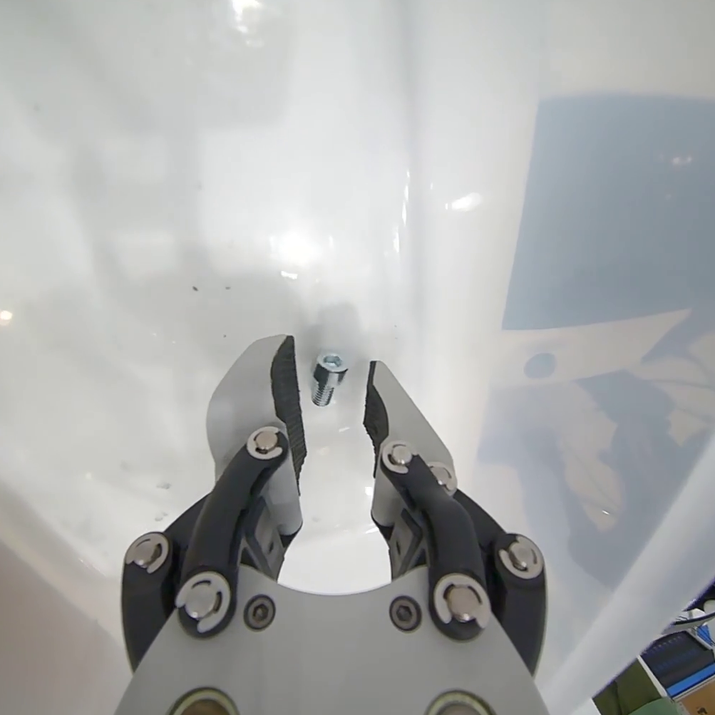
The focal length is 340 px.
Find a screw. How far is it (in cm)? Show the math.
Pixel: (331, 368)
Edge pixels: (316, 404), (336, 354)
Apparent span = √((336 - 316)² + (404 - 354)²) = 54 px
Physical span ≈ 2.1 cm
Depth = focal length × physical span / apparent span = 340 × 2.1 / 54 = 13.2 cm
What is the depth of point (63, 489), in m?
0.132
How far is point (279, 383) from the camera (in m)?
0.109
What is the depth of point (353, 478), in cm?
16.0
